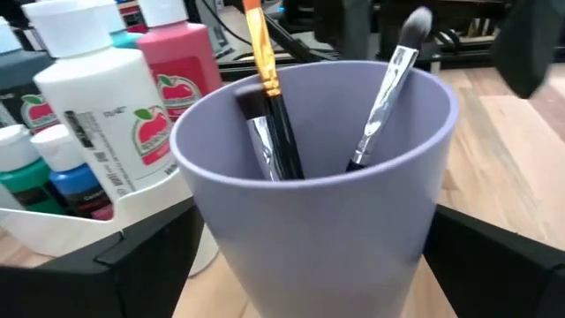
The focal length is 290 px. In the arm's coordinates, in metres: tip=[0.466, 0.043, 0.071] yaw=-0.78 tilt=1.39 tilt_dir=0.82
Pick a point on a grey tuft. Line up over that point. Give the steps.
Grey tuft: pixel (415, 28)
Spot straight below the gripper: below the image
Gap right in the image ≈ 0.040 m
Gap up in the image ≈ 0.013 m
Image right, in the arm's axes = (cos(yaw), sin(yaw)) = (cos(-0.78), sin(-0.78)) = (0.711, -0.703)
Image up, in the arm's axes = (-sin(yaw), cos(yaw)) = (0.703, 0.711)
Move = gap right × image right + gap up × image up = 0.040 × (0.711, -0.703) + 0.013 × (0.703, 0.711) = (0.038, -0.019) m
Goal = tip + move = (0.466, 0.043) + (0.038, -0.019) = (0.504, 0.024) m
Length of the move = √(0.038² + (-0.019)²) = 0.042 m
Lined up before the move (within 0.02 m)? 0.042 ≥ 0.02, so no
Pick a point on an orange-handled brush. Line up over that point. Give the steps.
Orange-handled brush: pixel (265, 55)
Spot straight below the gripper: below the image
Gap right in the image ≈ -0.009 m
Gap up in the image ≈ 0.030 m
Image right, in the arm's axes = (cos(yaw), sin(yaw)) = (cos(-0.78), sin(-0.78)) = (0.711, -0.703)
Image up, in the arm's axes = (-sin(yaw), cos(yaw)) = (0.703, 0.711)
Move = gap right × image right + gap up × image up = -0.009 × (0.711, -0.703) + 0.030 × (0.703, 0.711) = (0.015, 0.028) m
Goal = tip + move = (0.466, 0.043) + (0.015, 0.028) = (0.481, 0.071) m
Length of the move = √(0.015² + 0.028²) = 0.032 m
Lined up before the move (within 0.02 m)? 0.032 ≥ 0.02, so no
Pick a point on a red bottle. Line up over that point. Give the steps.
Red bottle: pixel (180, 53)
Spot straight below the gripper: below the image
Gap right in the image ≈ -0.070 m
Gap up in the image ≈ 0.109 m
Image right, in the arm's axes = (cos(yaw), sin(yaw)) = (cos(-0.78), sin(-0.78)) = (0.711, -0.703)
Image up, in the arm's axes = (-sin(yaw), cos(yaw)) = (0.703, 0.711)
Move = gap right × image right + gap up × image up = -0.070 × (0.711, -0.703) + 0.109 × (0.703, 0.711) = (0.027, 0.127) m
Goal = tip + move = (0.466, 0.043) + (0.027, 0.127) = (0.493, 0.170) m
Length of the move = √(0.027² + 0.127²) = 0.130 m
Lined up before the move (within 0.02 m)? 0.130 ≥ 0.02, so no
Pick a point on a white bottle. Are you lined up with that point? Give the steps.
White bottle: pixel (101, 111)
Spot straight below the gripper: below the image
Gap right in the image ≈ -0.092 m
Gap up in the image ≈ 0.044 m
Image right, in the arm's axes = (cos(yaw), sin(yaw)) = (cos(-0.78), sin(-0.78)) = (0.711, -0.703)
Image up, in the arm's axes = (-sin(yaw), cos(yaw)) = (0.703, 0.711)
Move = gap right × image right + gap up × image up = -0.092 × (0.711, -0.703) + 0.044 × (0.703, 0.711) = (-0.034, 0.096) m
Goal = tip + move = (0.466, 0.043) + (-0.034, 0.096) = (0.432, 0.139) m
Length of the move = √((-0.034)² + 0.096²) = 0.102 m
Lined up (within 0.02 m)? 0.102 ≥ 0.02, so no
